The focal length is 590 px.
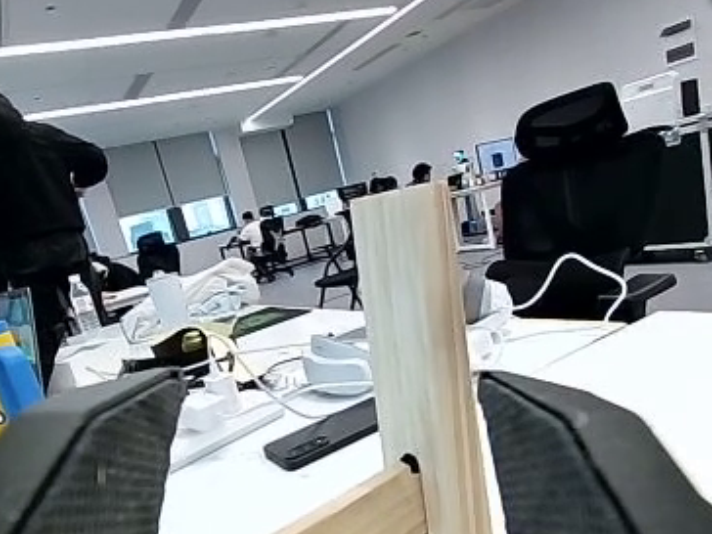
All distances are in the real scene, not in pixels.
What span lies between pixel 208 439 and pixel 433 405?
0.53 metres

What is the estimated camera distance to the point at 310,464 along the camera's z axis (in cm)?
56.8

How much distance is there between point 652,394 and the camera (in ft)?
1.78

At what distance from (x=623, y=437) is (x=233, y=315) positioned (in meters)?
1.65

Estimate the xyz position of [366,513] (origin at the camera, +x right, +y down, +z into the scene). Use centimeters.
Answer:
(0.4, 7.8, 18.0)

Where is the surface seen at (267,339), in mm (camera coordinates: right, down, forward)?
(-191, 156, 1246)

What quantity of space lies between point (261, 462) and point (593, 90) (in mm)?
1410

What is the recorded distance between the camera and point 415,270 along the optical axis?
0.20m

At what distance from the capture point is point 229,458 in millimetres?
635

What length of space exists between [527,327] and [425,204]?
70.0 centimetres

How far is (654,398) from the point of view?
536 millimetres

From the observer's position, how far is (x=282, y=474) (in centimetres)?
56.1

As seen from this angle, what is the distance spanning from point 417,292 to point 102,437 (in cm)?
13.8

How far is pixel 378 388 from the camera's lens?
0.21m

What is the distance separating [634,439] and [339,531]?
128 millimetres

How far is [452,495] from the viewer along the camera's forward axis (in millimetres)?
185

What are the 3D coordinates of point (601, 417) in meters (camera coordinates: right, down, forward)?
(0.030, 0.018, 0.072)

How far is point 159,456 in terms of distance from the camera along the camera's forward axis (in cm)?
8.3
